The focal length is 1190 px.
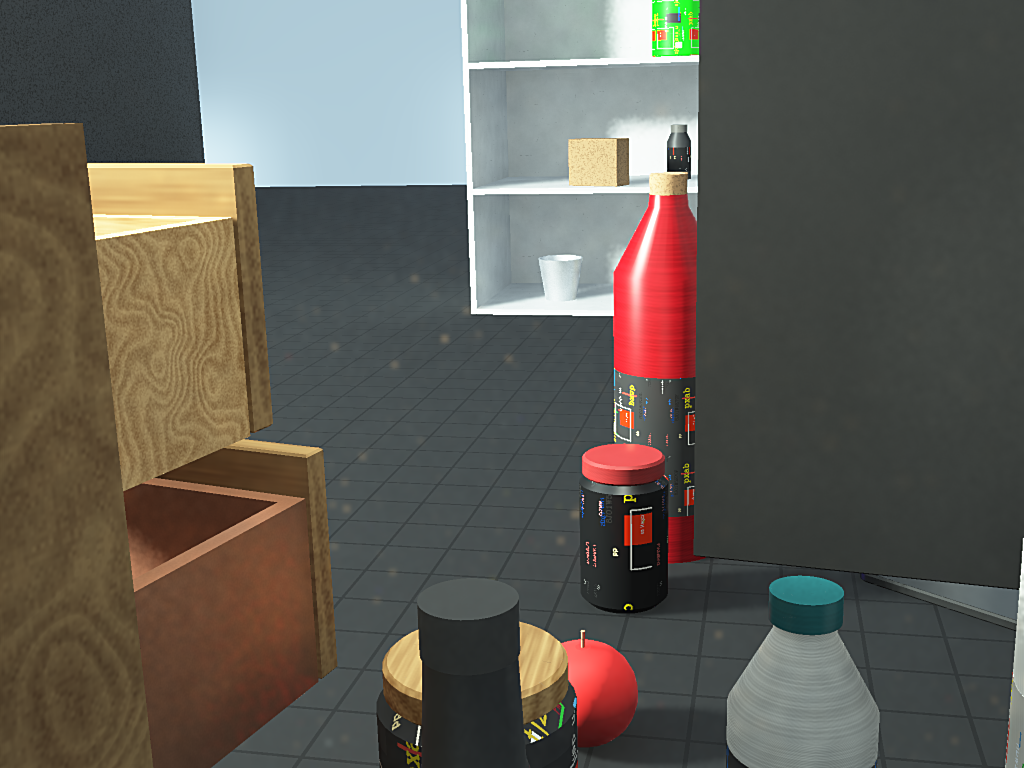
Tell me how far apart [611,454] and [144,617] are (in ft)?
1.686

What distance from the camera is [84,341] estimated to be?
0.336 meters

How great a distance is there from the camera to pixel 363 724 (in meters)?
0.731

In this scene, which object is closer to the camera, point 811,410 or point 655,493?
point 811,410

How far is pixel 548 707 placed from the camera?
0.471 meters

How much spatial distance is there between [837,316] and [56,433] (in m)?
0.375

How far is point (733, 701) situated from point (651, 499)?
1.178ft

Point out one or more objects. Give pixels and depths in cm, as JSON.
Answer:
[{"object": "bottle", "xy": [802, 688], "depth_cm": 47.6}]

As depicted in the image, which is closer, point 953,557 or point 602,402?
point 953,557

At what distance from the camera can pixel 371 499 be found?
3.745ft

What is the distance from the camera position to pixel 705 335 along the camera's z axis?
1.952ft

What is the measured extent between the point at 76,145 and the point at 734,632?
632mm

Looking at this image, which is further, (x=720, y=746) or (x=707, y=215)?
(x=720, y=746)

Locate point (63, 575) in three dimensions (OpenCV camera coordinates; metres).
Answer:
(-0.127, 0.054, 0.335)

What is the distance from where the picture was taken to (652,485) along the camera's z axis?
85.7 centimetres

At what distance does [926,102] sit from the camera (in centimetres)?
53.6

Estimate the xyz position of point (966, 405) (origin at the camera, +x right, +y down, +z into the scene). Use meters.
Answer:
(0.215, 0.010, 0.560)

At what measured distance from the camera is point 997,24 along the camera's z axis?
0.519 metres
